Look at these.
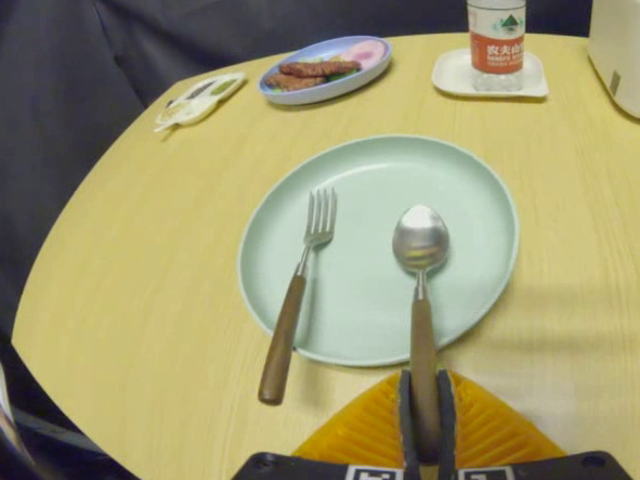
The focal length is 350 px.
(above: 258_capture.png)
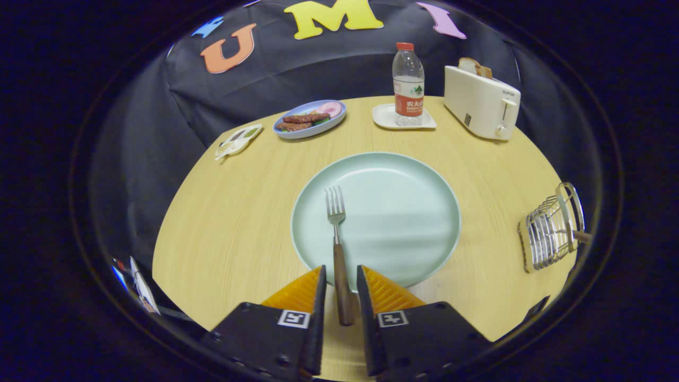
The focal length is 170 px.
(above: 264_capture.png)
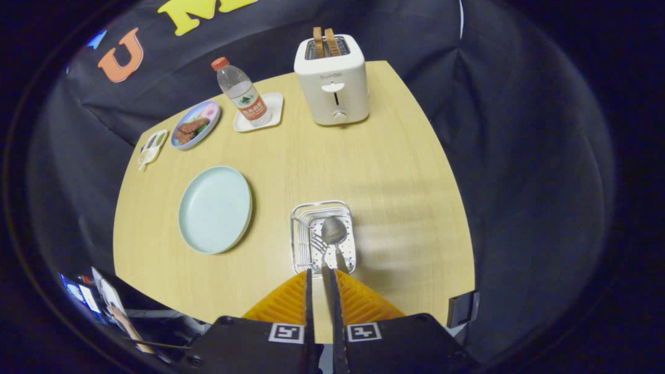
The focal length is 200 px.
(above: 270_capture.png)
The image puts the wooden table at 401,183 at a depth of 34.6cm.
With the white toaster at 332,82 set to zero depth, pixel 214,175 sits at 10.3cm.
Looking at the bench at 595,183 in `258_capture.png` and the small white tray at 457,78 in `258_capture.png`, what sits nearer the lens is the bench.
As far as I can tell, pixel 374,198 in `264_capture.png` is 23.7cm from the camera.
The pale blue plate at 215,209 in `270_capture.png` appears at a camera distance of 37.2cm.
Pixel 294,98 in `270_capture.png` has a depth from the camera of 48.1cm.
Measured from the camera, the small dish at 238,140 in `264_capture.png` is 45.6cm away.
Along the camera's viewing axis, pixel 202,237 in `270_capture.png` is 34.6cm out.
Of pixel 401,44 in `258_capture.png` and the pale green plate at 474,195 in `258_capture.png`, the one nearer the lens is the pale green plate at 474,195 in `258_capture.png`.
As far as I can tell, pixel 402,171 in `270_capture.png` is 35.6cm from the camera.
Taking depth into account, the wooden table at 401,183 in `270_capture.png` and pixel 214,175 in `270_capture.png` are 39.9cm apart.
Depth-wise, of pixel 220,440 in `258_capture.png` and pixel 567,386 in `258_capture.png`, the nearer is pixel 567,386 in `258_capture.png`.
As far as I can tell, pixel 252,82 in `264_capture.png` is 50.4cm from the camera.
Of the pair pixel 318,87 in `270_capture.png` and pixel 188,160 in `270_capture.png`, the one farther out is pixel 188,160 in `270_capture.png`.
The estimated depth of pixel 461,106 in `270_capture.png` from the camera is 65.1cm.
